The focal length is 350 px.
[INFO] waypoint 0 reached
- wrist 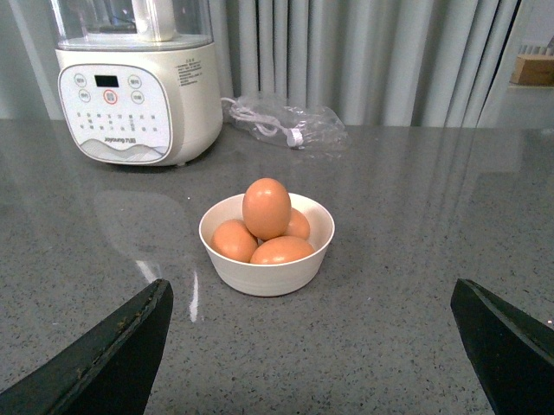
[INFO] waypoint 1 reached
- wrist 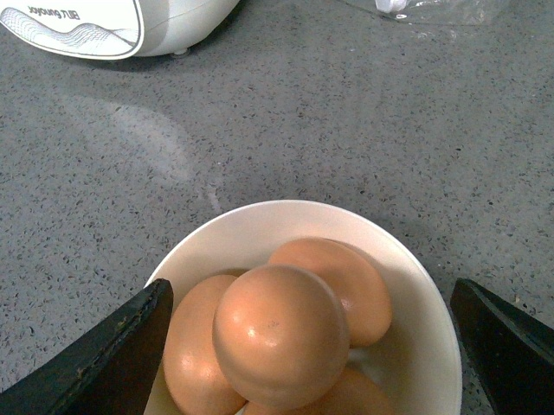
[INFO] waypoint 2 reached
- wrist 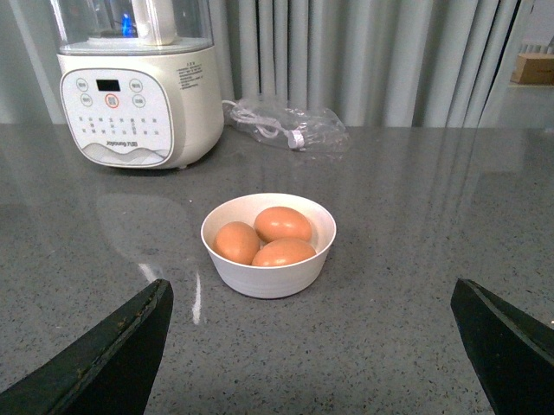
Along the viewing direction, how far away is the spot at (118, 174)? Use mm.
526 mm
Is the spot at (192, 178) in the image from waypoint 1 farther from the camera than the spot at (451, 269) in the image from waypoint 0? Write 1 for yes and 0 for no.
0
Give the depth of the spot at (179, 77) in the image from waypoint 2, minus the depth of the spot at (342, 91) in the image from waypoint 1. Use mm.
182 mm
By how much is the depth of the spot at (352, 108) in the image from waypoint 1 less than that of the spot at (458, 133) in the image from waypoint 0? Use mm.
430 mm
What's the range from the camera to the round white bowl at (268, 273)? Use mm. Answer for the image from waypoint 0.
264 mm
